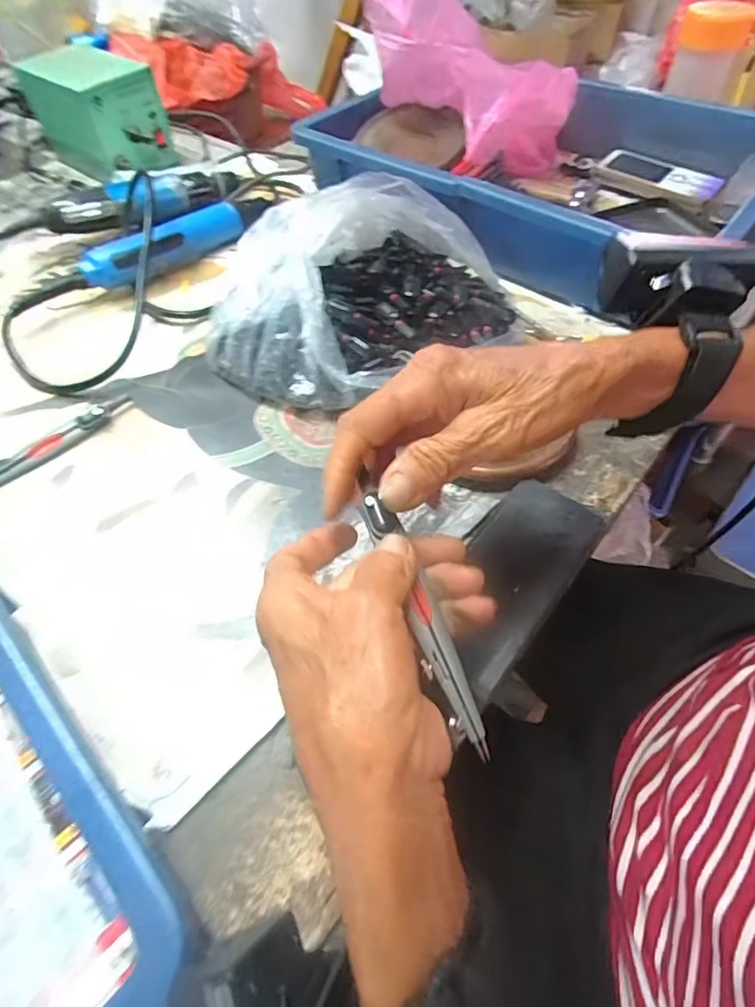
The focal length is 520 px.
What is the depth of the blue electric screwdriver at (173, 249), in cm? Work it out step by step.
Opposite edges: (82, 277), (270, 205)
Physical span across the line of sight ≈ 19.7 cm
Span in the image = √((270 - 82)² + (277 - 205)²) = 201 px
Depth = focal length · physical span / span in the image = 520 · 19.7 / 201 = 51.0 cm
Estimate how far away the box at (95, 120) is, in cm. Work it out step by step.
Opposite edges: (64, 45), (109, 179)
Physical span across the line of sight ≈ 16.7 cm
Span in the image = √((109 - 64)² + (179 - 45)²) = 141 px
Depth = focal length · physical span / span in the image = 520 · 16.7 / 141 = 61.6 cm
